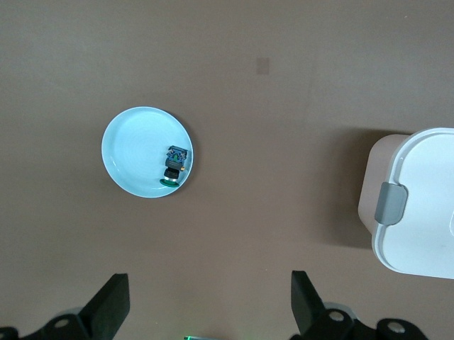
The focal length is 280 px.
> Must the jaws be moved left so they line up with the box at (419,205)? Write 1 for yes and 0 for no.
0
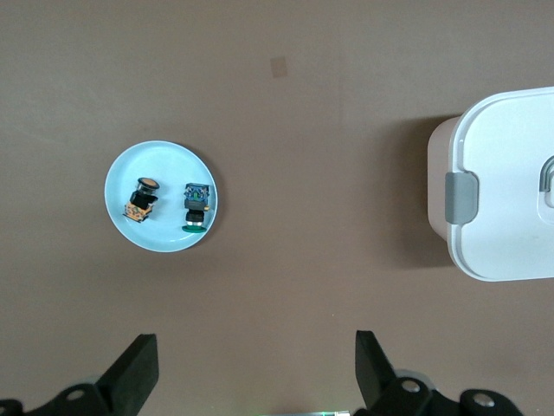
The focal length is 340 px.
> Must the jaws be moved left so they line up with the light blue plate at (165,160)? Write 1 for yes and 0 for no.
1
